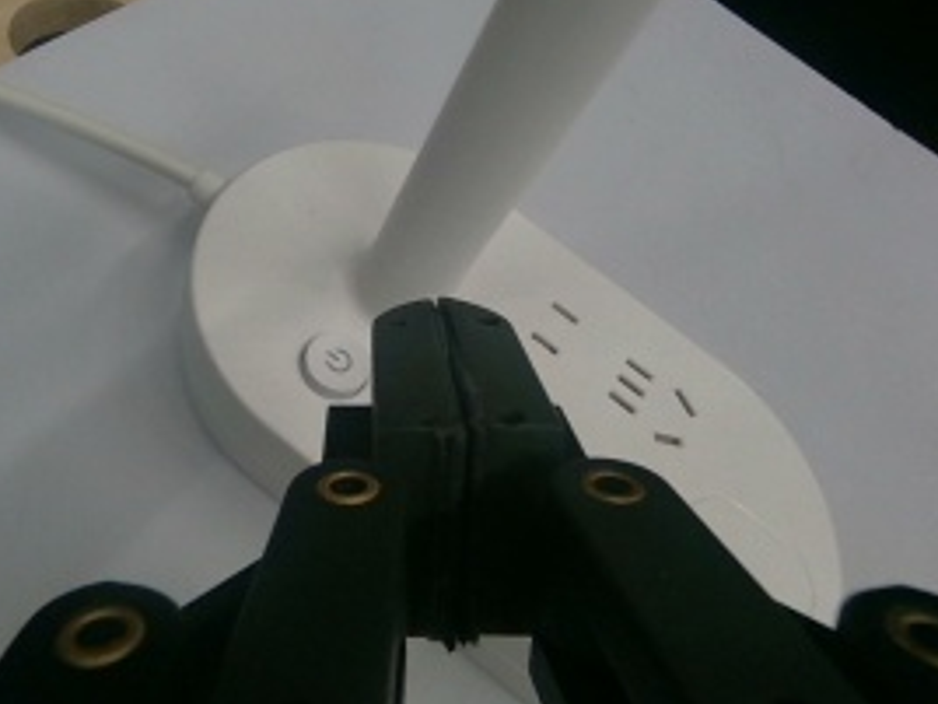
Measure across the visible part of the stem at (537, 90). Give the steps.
True span ≈ 2.0 cm
Opposite edges: (474, 45), (574, 117)
Span in the image = √((574 - 474)² + (117 - 45)²) = 123 px
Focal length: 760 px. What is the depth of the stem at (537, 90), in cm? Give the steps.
Distance from the camera = focal length · true span / span in the image = 760 · 2.0 / 123 = 12.4 cm
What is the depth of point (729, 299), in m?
0.265
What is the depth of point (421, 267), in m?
0.166
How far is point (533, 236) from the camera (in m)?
0.210
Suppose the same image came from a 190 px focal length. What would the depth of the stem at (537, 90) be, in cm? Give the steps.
Distance from the camera = focal length · true span / span in the image = 190 · 2.0 / 123 = 3.1 cm
